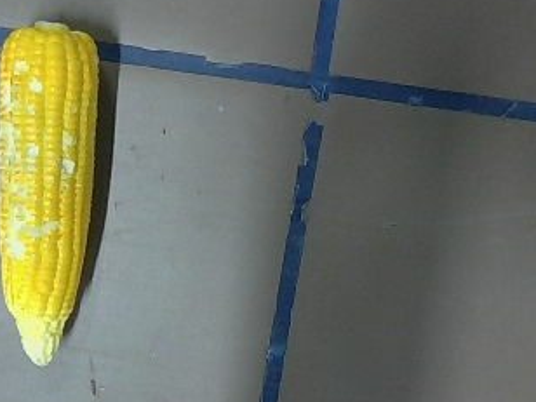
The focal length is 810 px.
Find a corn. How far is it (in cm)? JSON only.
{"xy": [47, 63], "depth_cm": 38.8}
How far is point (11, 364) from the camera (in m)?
0.47
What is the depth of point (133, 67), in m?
0.43
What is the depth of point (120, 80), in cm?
43.7
